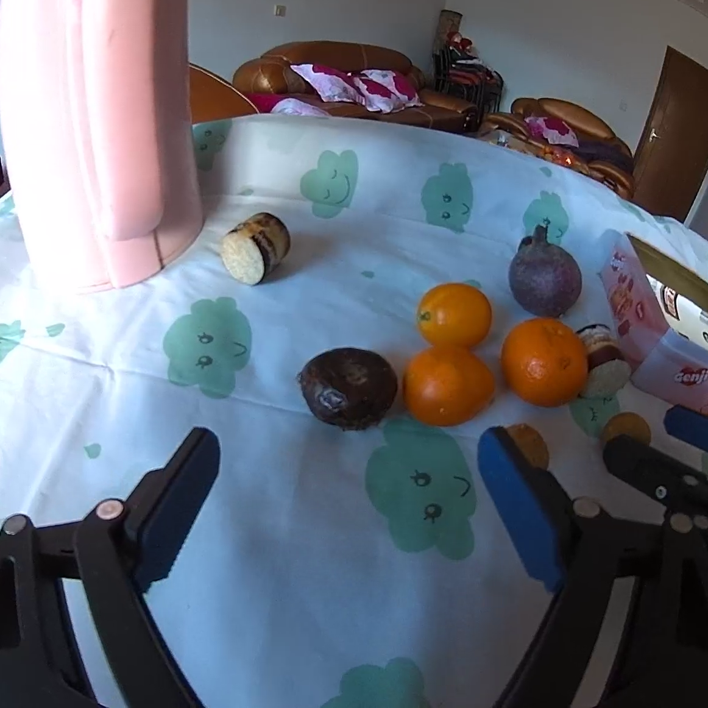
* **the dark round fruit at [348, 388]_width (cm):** 3.7
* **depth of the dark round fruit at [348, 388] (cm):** 13.7
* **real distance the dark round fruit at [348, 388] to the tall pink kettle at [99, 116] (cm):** 14.1
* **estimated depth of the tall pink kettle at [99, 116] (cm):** 9.7
